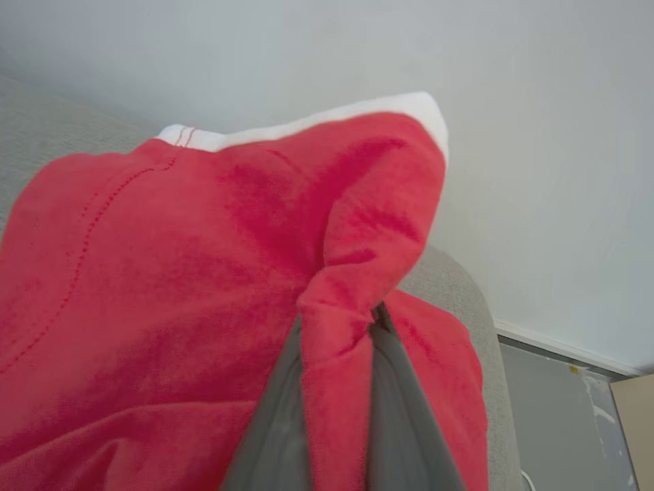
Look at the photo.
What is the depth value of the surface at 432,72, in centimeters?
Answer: 30.2 centimeters
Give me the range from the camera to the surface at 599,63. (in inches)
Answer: 10.6 inches
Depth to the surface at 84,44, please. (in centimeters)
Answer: 33.6 centimeters
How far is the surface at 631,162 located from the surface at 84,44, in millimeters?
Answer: 556 millimeters
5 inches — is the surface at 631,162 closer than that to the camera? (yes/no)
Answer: no
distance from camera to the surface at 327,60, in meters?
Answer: 0.310 meters
